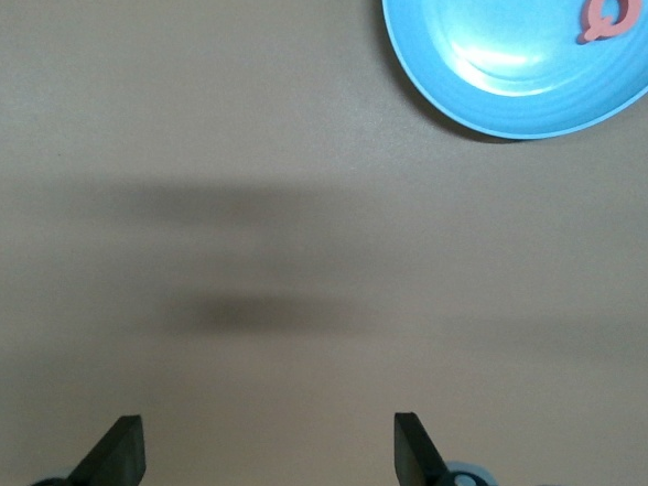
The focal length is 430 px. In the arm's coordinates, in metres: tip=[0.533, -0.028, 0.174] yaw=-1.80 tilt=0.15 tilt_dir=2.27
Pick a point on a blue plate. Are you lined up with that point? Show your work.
Blue plate: at (499, 63)
Spot straight below the gripper: (301, 286)
Offset right in the image ~ 0.134 m
Offset up in the image ~ 0.159 m
Image right, in the arm's axes = (cos(yaw), sin(yaw)) = (cos(-1.80), sin(-1.80)) = (-0.227, -0.974)
Image up, in the arm's axes = (-sin(yaw), cos(yaw)) = (0.974, -0.227)
Move = offset right * image right + offset up * image up = 0.134 * (-0.227, -0.974) + 0.159 * (0.974, -0.227) = (0.124, -0.167) m
Goal = tip + move = (0.533, -0.028) + (0.124, -0.167) = (0.657, -0.195) m
Length of the move = sqrt(0.124**2 + (-0.167)**2) = 0.208 m
Lined up (within 0.02 m)? 0.208 >= 0.02, so no
